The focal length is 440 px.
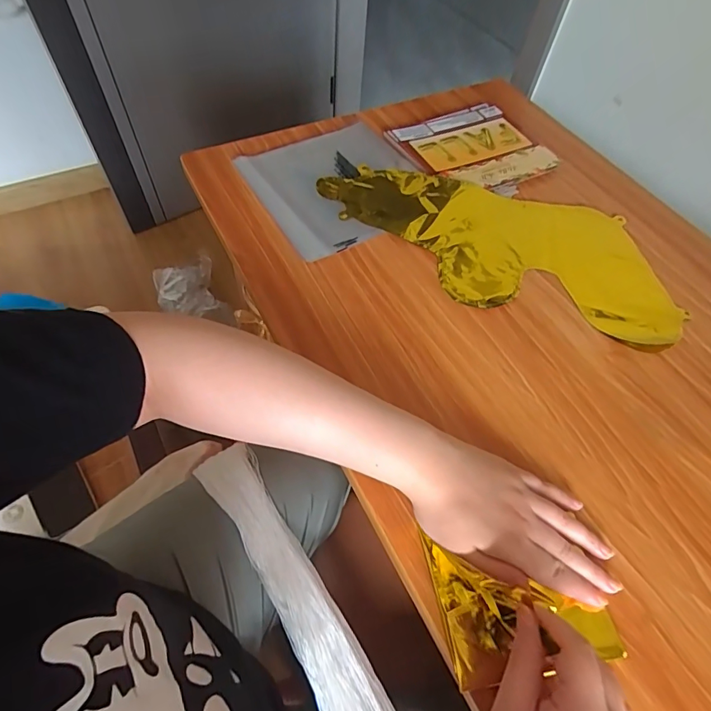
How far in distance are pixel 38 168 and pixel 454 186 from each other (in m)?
1.565

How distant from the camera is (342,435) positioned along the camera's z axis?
336mm

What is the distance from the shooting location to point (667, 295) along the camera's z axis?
506 mm

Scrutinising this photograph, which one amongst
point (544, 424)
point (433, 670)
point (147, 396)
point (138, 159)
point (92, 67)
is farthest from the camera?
point (138, 159)

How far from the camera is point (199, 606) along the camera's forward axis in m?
0.455

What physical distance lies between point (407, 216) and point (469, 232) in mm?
78

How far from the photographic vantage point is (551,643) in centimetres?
26.5

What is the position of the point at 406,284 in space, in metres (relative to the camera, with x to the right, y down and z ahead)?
(0.057, -0.079, 0.495)

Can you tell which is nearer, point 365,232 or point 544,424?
point 544,424

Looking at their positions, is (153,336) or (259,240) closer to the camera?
(153,336)

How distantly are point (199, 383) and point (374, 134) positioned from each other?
471 millimetres

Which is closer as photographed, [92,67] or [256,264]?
[256,264]

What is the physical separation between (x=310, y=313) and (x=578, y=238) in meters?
0.347

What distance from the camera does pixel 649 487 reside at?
383 mm

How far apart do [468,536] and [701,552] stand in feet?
0.667

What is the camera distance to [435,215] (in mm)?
540

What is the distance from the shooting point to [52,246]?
1.638 m

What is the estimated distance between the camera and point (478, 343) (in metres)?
0.458

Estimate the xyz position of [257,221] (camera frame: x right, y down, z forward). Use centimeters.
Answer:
(-11.5, -15.8, 52.2)

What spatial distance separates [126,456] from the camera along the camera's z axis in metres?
0.703

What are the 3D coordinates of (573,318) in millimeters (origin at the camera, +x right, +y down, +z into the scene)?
(237, -40, 481)

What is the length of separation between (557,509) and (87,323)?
0.380 meters

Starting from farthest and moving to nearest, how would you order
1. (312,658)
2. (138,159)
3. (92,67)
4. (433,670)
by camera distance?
(138,159), (92,67), (433,670), (312,658)
